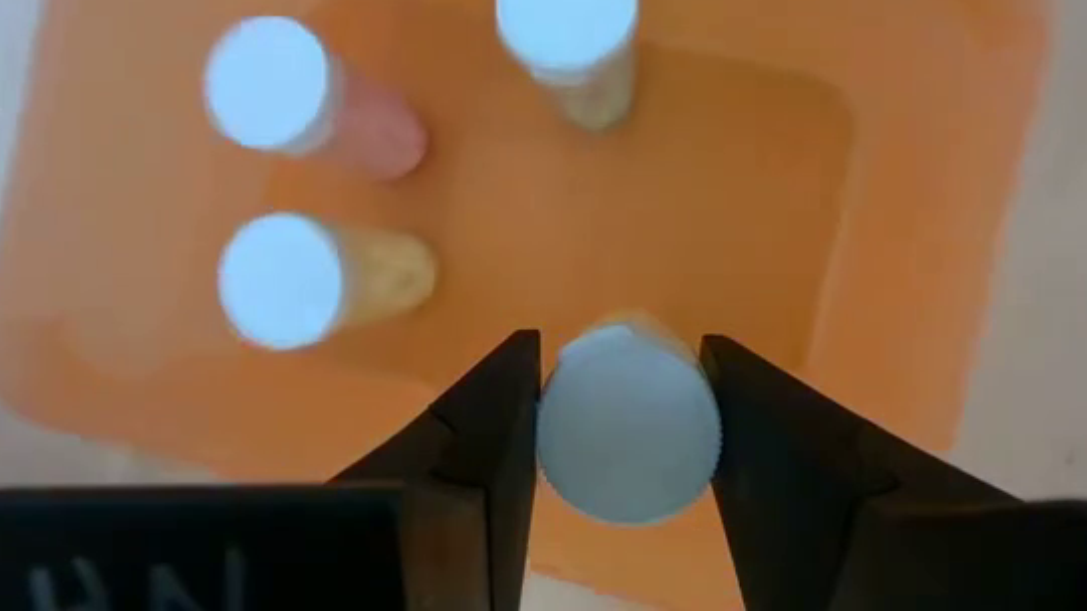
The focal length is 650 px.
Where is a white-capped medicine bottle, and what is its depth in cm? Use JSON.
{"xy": [625, 429], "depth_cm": 9.1}
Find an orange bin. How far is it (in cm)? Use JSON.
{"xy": [883, 127], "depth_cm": 17.2}
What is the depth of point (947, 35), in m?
0.170
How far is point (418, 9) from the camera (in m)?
0.189
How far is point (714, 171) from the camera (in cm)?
17.8
